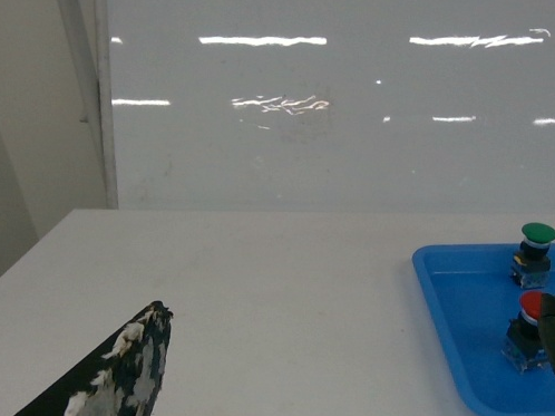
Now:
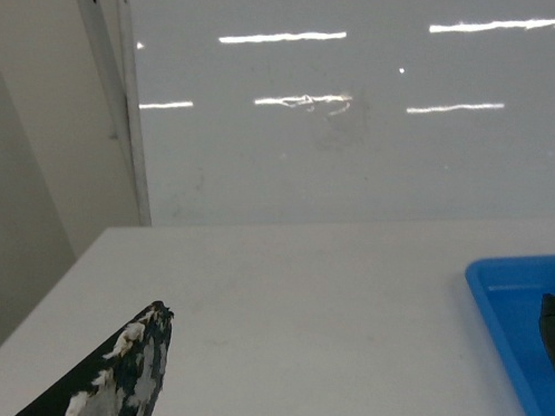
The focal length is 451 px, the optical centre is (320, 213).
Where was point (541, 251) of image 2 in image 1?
[485, 244]
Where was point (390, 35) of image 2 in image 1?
[356, 38]
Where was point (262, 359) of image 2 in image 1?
[218, 330]
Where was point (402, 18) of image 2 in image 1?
[368, 23]
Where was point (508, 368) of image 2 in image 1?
[442, 338]
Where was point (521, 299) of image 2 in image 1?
[462, 284]
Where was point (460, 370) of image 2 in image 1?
[402, 343]
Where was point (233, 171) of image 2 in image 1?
[201, 159]
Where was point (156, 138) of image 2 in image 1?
[127, 124]
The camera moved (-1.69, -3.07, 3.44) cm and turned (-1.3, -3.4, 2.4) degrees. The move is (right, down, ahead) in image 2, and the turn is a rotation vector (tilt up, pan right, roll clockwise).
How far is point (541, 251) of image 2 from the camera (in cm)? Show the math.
In image 1: (485, 244)
Lens distortion: small
With the camera's turn undone = (485, 244) rotated by (1.3, 3.4, -2.4) degrees = (517, 227)
Disparity in x = 517 - 541 = -24 px
Pixels from centre = 517 - 320 = 197 px
Depth = (focal length * move right - pixels from centre * move ahead) / disparity = (451 * (-1.69) - 197 * 3.44) / (-24) = (-762.19 - 677.68) / (-24) = -1439.87 / (-24) = 60.0 cm
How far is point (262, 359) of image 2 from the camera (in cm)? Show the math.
In image 1: (218, 330)
Lens distortion: small
With the camera's turn undone = (218, 330) rotated by (1.3, 3.4, -2.4) degrees = (251, 321)
Disparity in y = 321 - 359 = -38 px
Pixels from centre = 321 - 213 = 108 px
Depth = (focal length * move down - pixels from centre * move ahead) / disparity = (451 * (-3.07) - 108 * 3.44) / (-38) = (-1384.57 - 371.52) / (-38) = -1756.09 / (-38) = 46.2 cm
